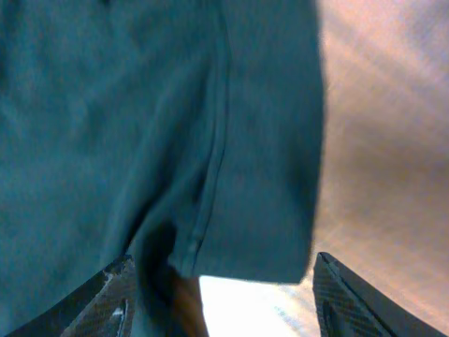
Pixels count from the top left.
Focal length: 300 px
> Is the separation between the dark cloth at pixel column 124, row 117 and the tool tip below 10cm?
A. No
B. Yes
A
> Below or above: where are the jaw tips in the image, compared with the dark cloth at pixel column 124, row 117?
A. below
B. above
A
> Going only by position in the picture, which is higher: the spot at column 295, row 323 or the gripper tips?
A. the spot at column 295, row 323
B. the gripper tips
B
